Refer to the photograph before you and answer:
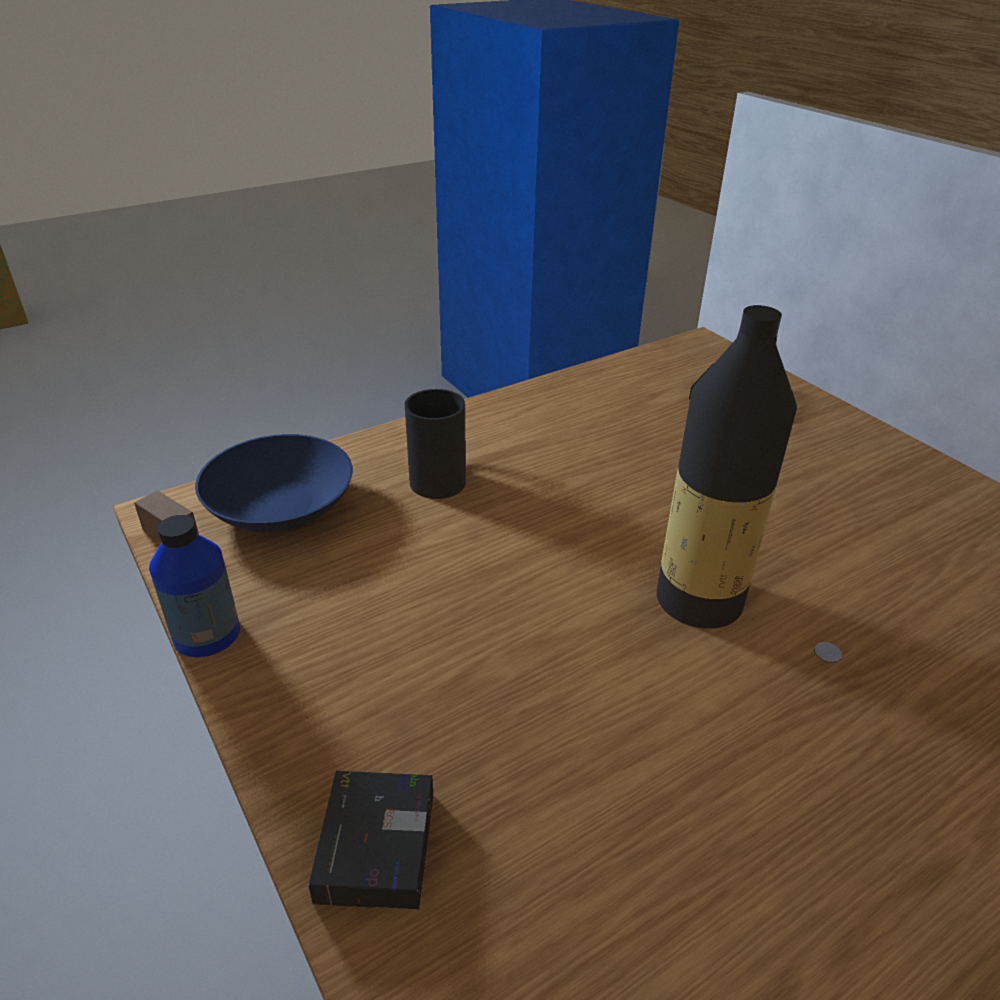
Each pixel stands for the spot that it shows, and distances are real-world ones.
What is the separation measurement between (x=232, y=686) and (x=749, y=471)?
0.492 metres

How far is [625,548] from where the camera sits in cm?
89.9

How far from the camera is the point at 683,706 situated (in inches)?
28.61

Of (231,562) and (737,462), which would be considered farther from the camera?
(231,562)

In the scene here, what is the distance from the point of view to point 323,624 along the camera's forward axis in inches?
31.53

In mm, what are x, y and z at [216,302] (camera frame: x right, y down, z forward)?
(-1265, -881, 3658)

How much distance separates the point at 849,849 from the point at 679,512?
0.992 feet

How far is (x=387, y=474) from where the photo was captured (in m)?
1.005

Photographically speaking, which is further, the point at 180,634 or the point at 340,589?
the point at 340,589

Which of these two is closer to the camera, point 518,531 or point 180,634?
point 180,634

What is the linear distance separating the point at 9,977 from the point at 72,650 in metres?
0.775

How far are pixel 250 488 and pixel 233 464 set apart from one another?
1.36 inches

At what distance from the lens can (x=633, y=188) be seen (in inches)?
95.72

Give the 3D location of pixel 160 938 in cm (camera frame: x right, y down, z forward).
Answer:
(-60.6, 78.2, 146.3)

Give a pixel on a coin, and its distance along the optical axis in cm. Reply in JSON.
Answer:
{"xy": [828, 652], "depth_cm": 77.8}

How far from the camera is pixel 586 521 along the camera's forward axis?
0.936 meters

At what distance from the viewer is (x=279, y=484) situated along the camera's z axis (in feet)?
3.207

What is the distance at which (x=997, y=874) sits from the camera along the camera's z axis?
0.607 metres

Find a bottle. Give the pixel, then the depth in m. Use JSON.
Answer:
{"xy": [727, 476], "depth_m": 0.696}
